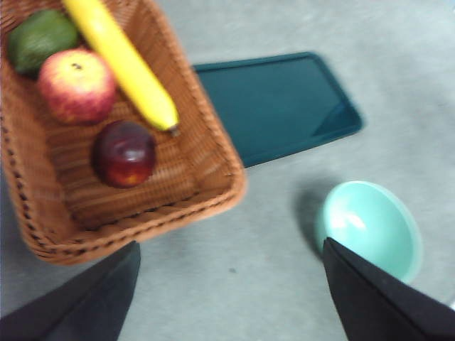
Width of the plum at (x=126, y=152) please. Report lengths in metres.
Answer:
0.060 m.
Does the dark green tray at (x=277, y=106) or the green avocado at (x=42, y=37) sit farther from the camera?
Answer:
The dark green tray.
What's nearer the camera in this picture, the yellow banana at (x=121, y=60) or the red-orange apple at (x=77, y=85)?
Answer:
The red-orange apple.
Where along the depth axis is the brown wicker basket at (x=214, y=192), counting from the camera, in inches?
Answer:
13.0 in.
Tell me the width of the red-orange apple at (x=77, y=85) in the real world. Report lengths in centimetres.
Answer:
6.8 cm.
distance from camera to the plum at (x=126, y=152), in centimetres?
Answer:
29.2 cm.
